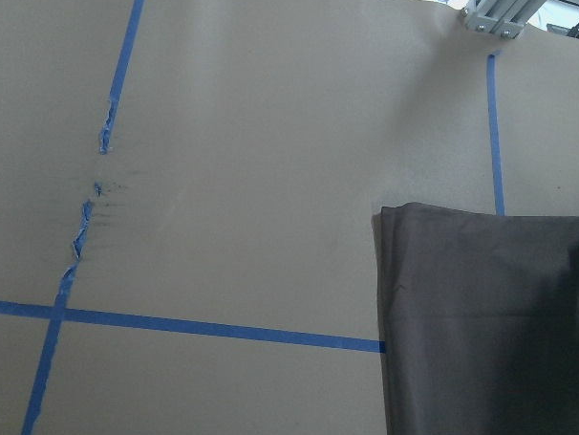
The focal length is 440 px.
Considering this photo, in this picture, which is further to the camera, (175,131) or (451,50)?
(451,50)

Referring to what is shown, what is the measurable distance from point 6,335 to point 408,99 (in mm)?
437

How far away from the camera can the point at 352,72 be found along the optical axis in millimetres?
484

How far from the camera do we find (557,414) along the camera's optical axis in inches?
15.78

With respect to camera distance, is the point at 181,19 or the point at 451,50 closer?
the point at 181,19

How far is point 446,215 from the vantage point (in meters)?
0.444

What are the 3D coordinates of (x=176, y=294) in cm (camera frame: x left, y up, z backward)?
(9.6, -6.6, -37.9)

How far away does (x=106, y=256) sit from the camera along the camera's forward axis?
37.9 cm

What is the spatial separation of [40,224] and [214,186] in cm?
15.0

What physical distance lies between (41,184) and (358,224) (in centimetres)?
28.8

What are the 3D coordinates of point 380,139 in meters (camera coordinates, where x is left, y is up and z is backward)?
(-0.095, 0.082, -0.464)

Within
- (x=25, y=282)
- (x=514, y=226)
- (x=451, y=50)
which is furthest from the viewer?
(x=451, y=50)

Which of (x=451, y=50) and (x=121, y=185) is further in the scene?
(x=451, y=50)

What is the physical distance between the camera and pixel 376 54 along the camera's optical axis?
49.8 cm

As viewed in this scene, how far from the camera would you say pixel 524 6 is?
50.0 centimetres

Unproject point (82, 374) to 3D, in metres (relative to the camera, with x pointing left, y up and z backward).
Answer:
(0.162, -0.123, -0.348)

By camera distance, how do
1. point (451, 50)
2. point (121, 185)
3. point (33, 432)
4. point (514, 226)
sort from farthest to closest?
1. point (451, 50)
2. point (514, 226)
3. point (121, 185)
4. point (33, 432)

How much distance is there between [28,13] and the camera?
1.444ft

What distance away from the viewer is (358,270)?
1.361 feet

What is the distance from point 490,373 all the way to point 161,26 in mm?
467

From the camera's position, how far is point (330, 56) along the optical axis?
486 millimetres

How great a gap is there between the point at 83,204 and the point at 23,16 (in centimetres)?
20.9

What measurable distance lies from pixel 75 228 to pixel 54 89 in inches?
5.49
